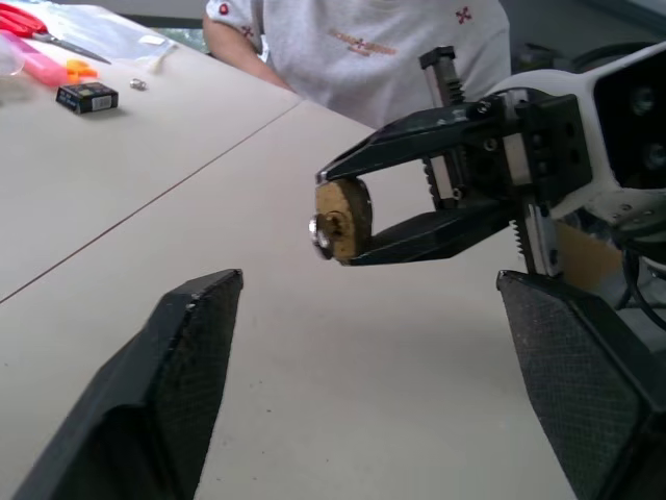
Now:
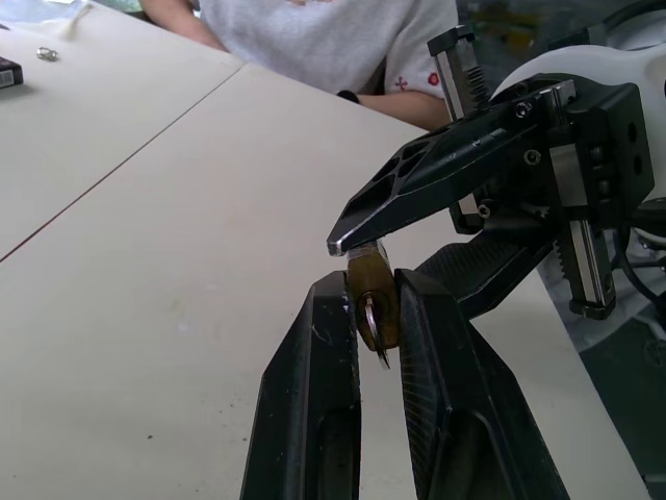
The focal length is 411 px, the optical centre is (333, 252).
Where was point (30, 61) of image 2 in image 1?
[124, 90]
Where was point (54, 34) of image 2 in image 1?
[145, 69]
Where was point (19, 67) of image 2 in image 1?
[116, 93]
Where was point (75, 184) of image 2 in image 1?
[149, 190]
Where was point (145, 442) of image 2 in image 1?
hidden
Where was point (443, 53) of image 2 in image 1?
moved
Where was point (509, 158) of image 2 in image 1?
moved
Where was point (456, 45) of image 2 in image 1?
moved
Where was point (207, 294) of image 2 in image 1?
[250, 292]
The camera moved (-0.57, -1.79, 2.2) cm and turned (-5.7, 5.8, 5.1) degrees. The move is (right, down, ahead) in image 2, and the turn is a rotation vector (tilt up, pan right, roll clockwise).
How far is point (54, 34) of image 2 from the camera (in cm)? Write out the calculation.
Match in image 1: (145, 69)
Lens distortion: small
Without the rotation = (145, 69) rotated by (5.7, -5.8, -5.1) degrees = (61, 27)
Parallax in x = 61 - 54 = 7 px, too small to triangulate
Depth ≈ 40.0 cm
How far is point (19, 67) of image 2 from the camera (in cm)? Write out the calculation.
Match in image 1: (116, 93)
Lens distortion: too large to triangulate
Depth ≈ 31.1 cm
